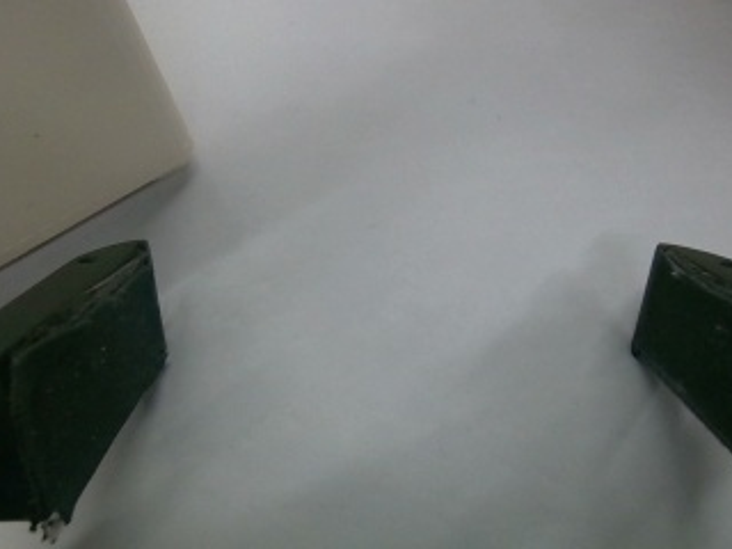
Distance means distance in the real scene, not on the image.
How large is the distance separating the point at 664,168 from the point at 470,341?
65mm

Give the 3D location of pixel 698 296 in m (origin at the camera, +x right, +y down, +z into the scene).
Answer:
(0.048, 0.003, 0.070)

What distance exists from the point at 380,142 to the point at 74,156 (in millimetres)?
63

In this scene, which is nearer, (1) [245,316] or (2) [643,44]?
(1) [245,316]

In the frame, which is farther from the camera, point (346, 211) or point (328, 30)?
point (328, 30)

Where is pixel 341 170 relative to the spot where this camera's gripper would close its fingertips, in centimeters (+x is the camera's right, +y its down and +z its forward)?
(-1.5, -2.5, 0.0)

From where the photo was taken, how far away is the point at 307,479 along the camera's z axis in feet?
0.284

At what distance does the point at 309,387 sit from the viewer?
0.305ft

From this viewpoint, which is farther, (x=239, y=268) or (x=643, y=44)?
(x=643, y=44)

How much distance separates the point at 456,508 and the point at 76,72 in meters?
0.096

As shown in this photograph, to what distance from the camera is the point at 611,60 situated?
0.129 metres

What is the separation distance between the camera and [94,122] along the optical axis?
8.7 cm

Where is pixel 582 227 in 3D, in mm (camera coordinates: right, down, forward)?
(47, -10, 108)

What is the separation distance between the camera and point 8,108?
7.6 cm

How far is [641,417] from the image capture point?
0.092 m

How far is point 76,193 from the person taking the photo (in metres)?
0.096

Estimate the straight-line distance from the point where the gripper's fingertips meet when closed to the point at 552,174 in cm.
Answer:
4.1

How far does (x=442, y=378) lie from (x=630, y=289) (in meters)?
0.045

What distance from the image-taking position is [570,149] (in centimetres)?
11.6

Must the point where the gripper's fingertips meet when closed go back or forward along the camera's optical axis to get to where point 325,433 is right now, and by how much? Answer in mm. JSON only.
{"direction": "back", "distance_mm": 22}

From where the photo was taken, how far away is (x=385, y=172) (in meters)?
0.112

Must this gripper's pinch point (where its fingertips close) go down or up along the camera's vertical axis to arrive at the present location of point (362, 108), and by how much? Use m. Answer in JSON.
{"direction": "up", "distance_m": 0.042}

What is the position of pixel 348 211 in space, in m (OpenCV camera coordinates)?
(-0.004, -0.014, 0.108)

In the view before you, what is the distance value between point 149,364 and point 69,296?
2.1cm

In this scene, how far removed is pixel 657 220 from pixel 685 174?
1.6 centimetres
